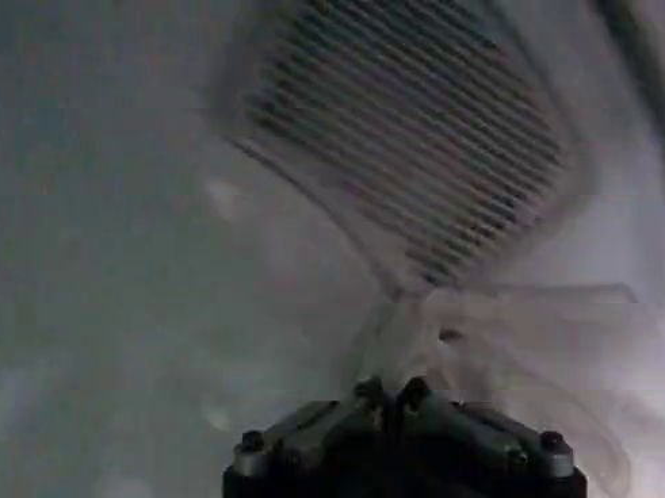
- Can you estimate how far point (69, 413) is from point (169, 282)? In cm, please. Format: JSON
- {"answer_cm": 9.2}
- Distance between point (104, 410) and point (201, 372) please
In cm, please. Format: JSON
- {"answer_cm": 5.7}
- Could you estimate how far point (241, 286) is from the camera? In cm, please. Format: JSON
- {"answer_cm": 23.3}
- how far is it point (94, 449) to point (241, 286)
In cm, please. Format: JSON
- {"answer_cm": 12.2}
- Estimate the camera's range to point (213, 318). In cm, please. Format: JSON
- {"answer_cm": 23.7}
- From this vantage point, how far off is point (201, 372)? In cm, please. Format: JSON
- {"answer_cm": 24.0}
